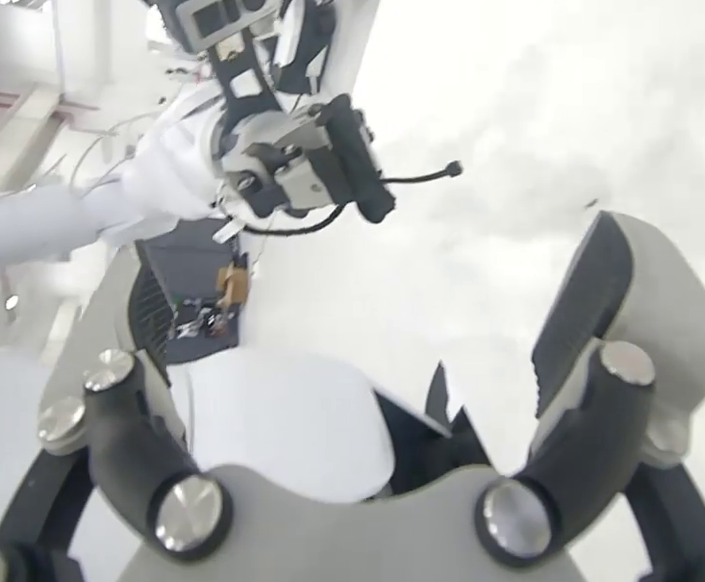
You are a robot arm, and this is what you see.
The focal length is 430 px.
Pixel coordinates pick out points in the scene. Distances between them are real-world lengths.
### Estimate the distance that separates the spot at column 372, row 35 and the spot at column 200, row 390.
20.0 inches.

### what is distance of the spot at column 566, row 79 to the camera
10.9 inches.

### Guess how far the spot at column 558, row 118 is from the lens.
11.2 inches.

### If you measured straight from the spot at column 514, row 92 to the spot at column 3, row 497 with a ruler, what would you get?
18.5 inches.

